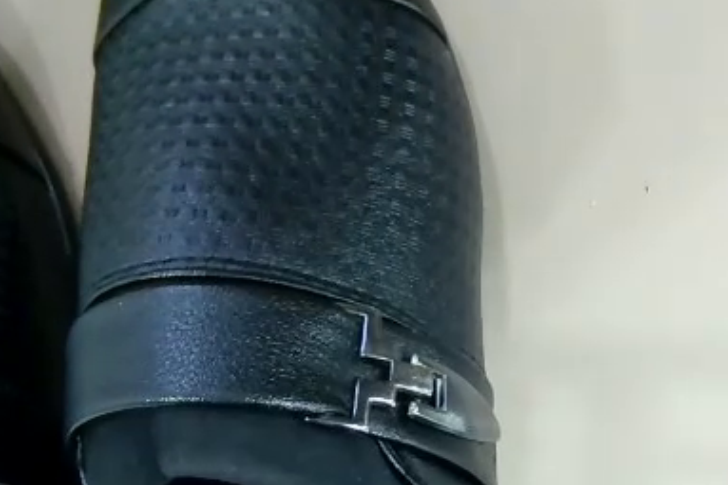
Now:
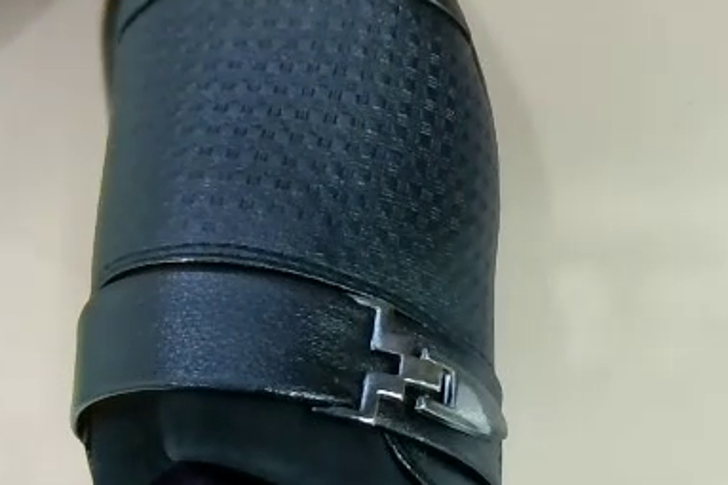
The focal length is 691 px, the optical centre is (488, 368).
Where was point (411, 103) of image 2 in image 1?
moved
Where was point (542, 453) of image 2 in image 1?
out of view
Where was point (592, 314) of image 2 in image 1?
out of view
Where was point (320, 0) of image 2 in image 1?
moved
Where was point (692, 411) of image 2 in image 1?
out of view
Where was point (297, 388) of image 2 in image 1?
moved
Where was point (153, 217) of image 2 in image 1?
on the gripper
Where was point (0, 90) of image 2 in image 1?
out of view
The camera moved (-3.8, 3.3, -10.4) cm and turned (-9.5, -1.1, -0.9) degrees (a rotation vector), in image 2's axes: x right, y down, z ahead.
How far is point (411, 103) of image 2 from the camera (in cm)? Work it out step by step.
In image 1: it moved, so can't triangulate
Estimated depth ≈ 12.3 cm
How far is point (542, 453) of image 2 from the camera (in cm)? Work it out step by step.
In image 1: out of view, so can't triangulate
Estimated depth ≈ 36.5 cm
